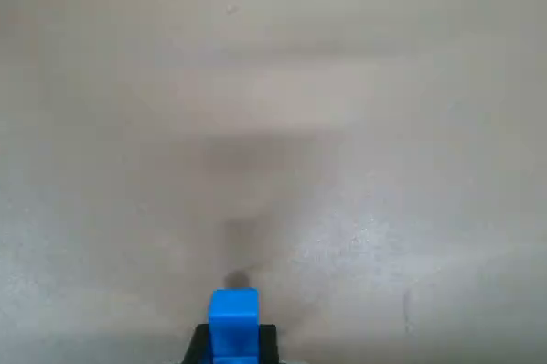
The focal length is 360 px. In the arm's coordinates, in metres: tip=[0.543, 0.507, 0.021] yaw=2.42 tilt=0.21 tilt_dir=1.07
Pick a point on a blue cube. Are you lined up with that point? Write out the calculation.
Blue cube: pixel (234, 315)
Where the gripper would land: (238, 339)
Error right in the picture ≈ -0.001 m
Error up in the picture ≈ 0.023 m
Picture right, in the arm's axes = (cos(yaw), sin(yaw)) = (cos(2.42), sin(2.42)) = (-0.751, 0.661)
Picture up, in the arm's axes = (-sin(yaw), cos(yaw)) = (-0.661, -0.751)
Move = error right × picture right + error up × picture up = -0.001 × (-0.751, 0.661) + 0.023 × (-0.661, -0.751) = (-0.014, -0.018) m
Target = tip + move = (0.543, 0.507) + (-0.014, -0.018) = (0.529, 0.489) m
Distance to move = √((-0.014)² + (-0.018)²) = 0.023 m
Lined up (within 0.02 m)? 0.023 ≥ 0.02, so no
